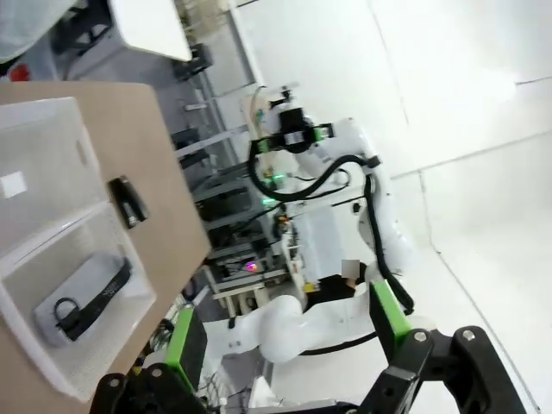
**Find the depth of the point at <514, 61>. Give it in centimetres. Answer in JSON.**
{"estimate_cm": 321.9}

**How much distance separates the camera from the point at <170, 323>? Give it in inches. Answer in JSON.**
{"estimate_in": 34.1}

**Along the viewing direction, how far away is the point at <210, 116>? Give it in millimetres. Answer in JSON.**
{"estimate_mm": 3864}

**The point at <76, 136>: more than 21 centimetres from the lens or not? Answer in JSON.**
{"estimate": true}

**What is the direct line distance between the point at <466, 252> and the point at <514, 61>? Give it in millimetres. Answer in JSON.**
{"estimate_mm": 2963}

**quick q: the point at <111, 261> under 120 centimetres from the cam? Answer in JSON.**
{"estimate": true}

